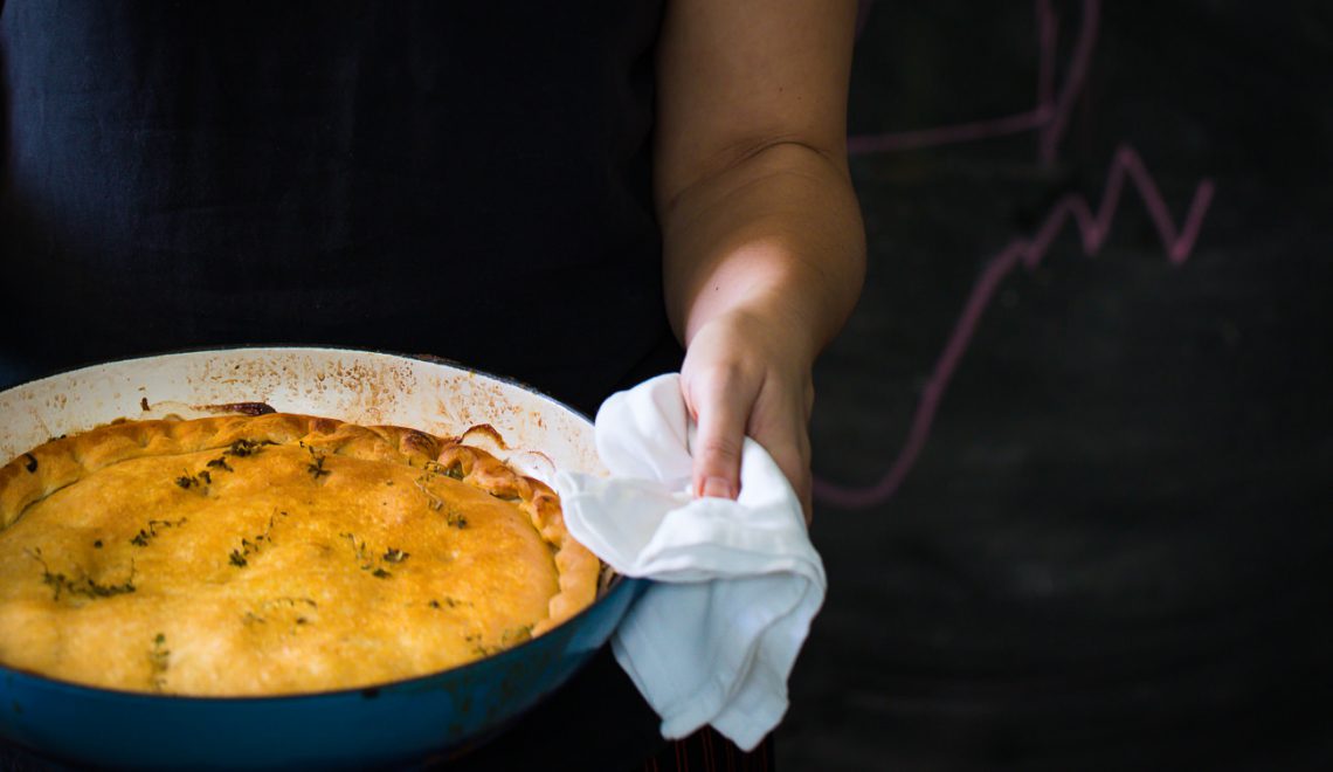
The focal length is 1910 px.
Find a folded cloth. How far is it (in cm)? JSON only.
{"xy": [697, 569], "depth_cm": 94.3}
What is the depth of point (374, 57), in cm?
121.6
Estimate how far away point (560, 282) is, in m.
1.29
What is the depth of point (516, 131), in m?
1.26
